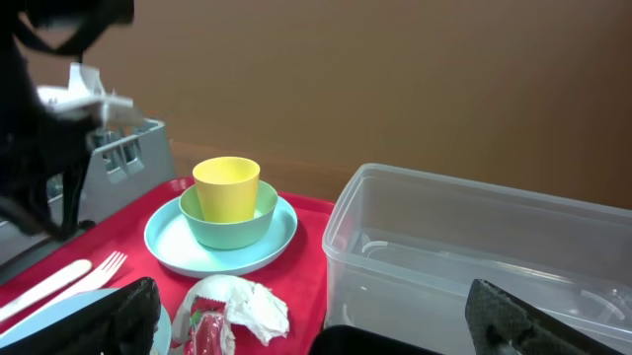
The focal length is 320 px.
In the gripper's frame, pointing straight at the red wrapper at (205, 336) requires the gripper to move down.
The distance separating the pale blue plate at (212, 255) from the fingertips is 11.9 in.
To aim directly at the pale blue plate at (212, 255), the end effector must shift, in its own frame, down.
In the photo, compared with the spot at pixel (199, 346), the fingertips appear higher.
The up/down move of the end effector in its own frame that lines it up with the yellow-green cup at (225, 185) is 3.3 in down.
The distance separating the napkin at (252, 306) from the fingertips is 8.4 in.
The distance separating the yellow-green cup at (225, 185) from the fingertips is 10.8 in.
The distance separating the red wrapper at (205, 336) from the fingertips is 7.4 in.
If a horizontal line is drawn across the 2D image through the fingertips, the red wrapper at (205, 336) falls below it.
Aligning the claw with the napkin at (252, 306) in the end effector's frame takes 2.2 in left and 6.0 in down.
